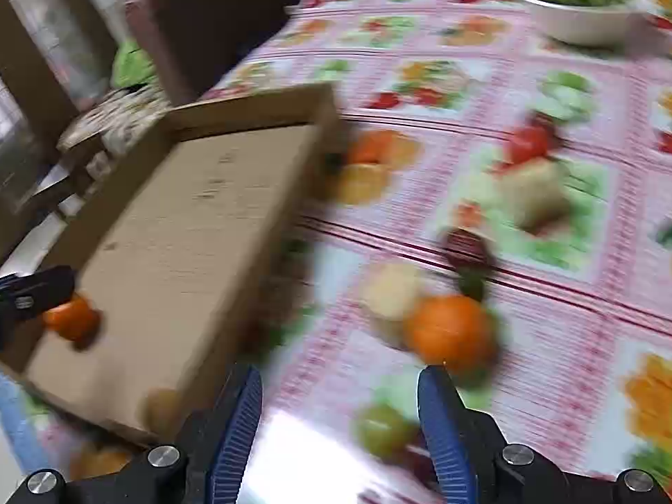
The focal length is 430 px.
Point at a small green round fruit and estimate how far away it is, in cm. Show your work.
Location: (385, 433)
Edge pixels: (367, 452), (397, 410)
Apparent size = √((397 − 367)² + (452 − 410)²) = 52 px
Physical size ≈ 2.0 cm
Distance from the camera = focal length × physical size / apparent size = 430 × 2.0 / 52 = 16.5 cm
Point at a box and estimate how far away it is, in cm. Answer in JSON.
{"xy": [173, 248], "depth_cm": 29.8}
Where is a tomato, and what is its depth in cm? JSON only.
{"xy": [527, 142], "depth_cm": 23.0}
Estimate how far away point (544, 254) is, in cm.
20.6
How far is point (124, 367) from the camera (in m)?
0.23
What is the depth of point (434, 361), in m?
0.17
